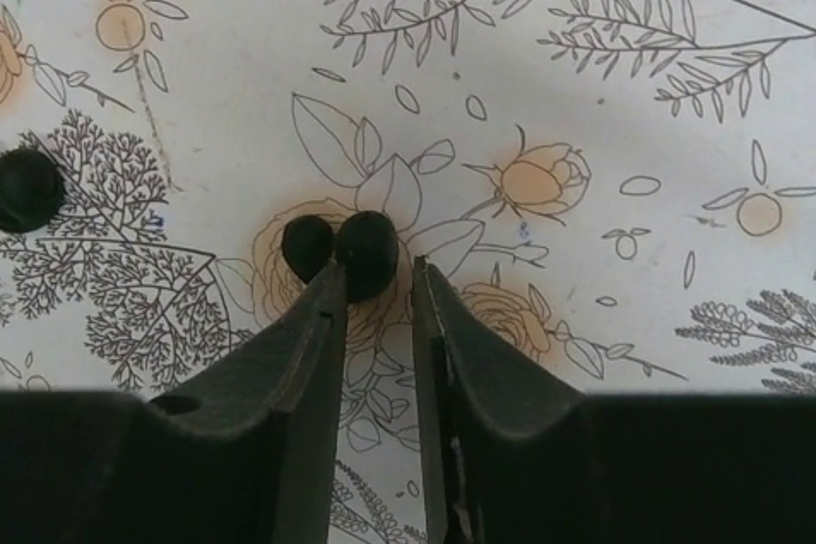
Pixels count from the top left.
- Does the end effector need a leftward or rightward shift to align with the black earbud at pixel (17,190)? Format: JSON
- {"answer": "left"}
